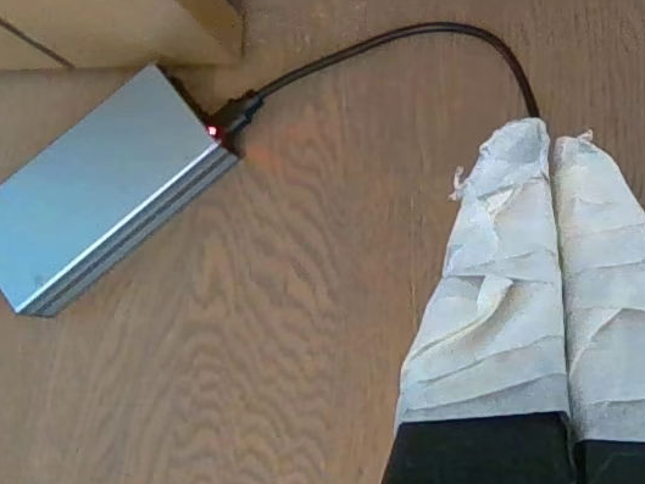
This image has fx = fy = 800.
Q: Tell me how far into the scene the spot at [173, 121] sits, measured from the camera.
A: 0.706 m
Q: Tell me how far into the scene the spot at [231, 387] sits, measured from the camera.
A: 0.718 m
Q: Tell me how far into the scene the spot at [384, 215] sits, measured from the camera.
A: 0.708 m
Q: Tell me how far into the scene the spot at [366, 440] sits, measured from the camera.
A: 0.680 m
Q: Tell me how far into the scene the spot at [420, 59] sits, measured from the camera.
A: 0.723 m
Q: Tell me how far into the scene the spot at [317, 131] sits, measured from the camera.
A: 0.736 m
